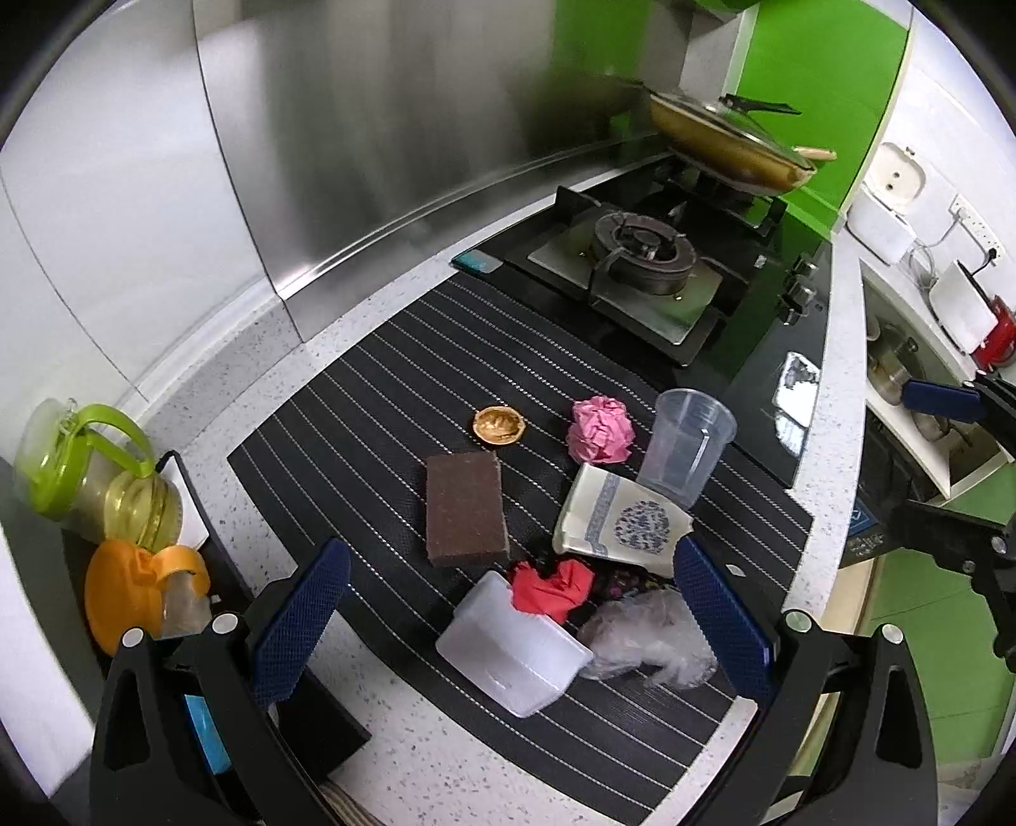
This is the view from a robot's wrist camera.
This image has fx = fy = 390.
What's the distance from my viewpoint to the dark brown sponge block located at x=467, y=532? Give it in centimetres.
22.9 centimetres

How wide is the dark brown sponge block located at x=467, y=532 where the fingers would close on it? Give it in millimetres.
47 millimetres

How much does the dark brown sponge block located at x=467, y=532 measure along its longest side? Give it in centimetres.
7.2 centimetres

